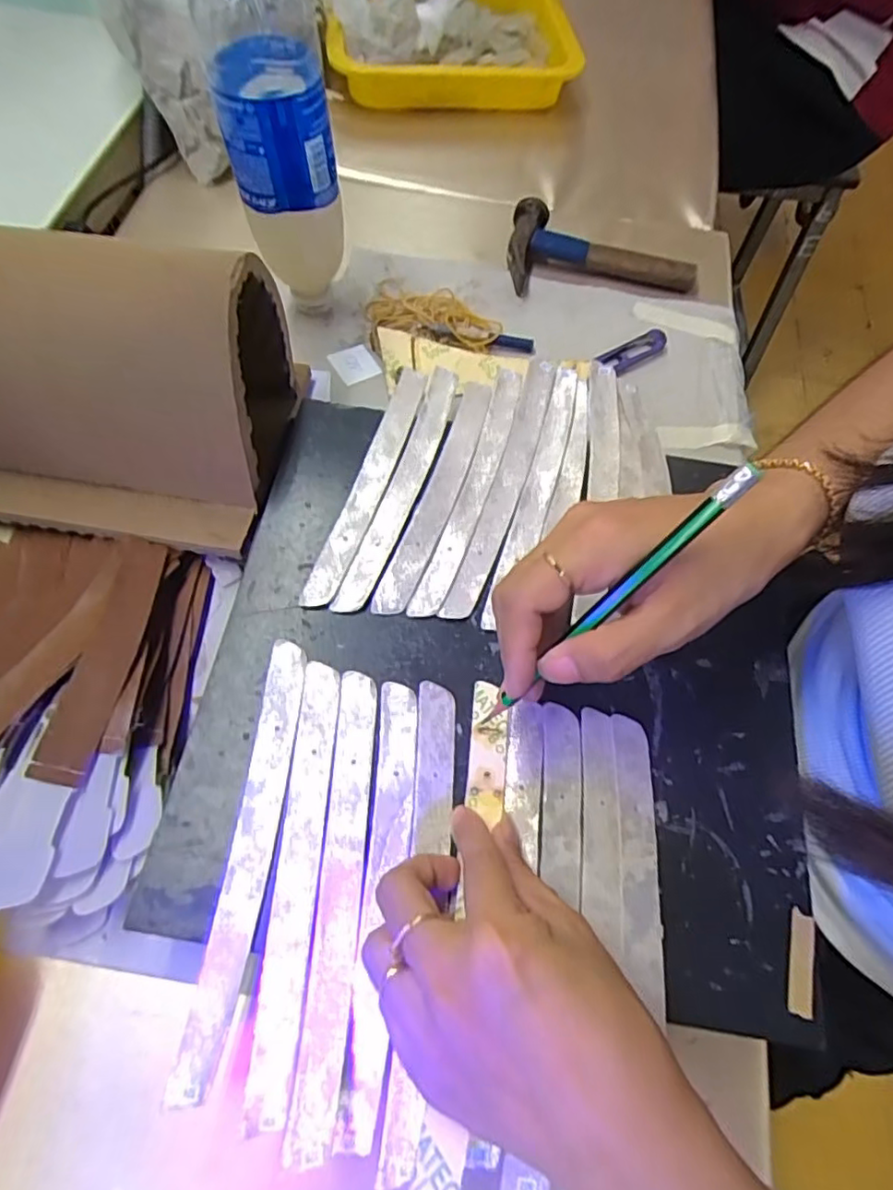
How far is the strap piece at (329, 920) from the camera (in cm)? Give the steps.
Edges: (367, 676), (304, 1171)
Real size across the line of sight ≈ 22.1 cm
Size in pixels = √((367 − 304)² + (1171 − 676)²) = 499 px
Focal length ≈ 610 px
Distance from the camera = focal length × real size ÷ size in pixels = 610 × 22.1 ÷ 499 = 27.0 cm
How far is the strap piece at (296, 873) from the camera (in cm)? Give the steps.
Edges: (324, 667), (262, 1134)
Real size across the line of sight ≈ 21.1 cm
Size in pixels = √((324 − 262)² + (1134 − 667)²) = 471 px
Distance from the camera = focal length × real size ÷ size in pixels = 610 × 21.1 ÷ 471 = 27.3 cm
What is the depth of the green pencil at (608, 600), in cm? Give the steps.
Edges: (479, 723), (756, 466)
Real size across the line of sight ≈ 14.6 cm
Size in pixels = √((756 − 479)² + (723 − 466)²) = 378 px
Distance from the camera = focal length × real size ÷ size in pixels = 610 × 14.6 ÷ 378 = 23.6 cm
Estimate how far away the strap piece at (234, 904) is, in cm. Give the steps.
Edges: (299, 647), (187, 1108)
Real size across the line of sight ≈ 21.6 cm
Size in pixels = √((299 − 187)² + (1108 − 647)²) = 474 px
Distance from the camera = focal length × real size ÷ size in pixels = 610 × 21.6 ÷ 474 = 27.8 cm
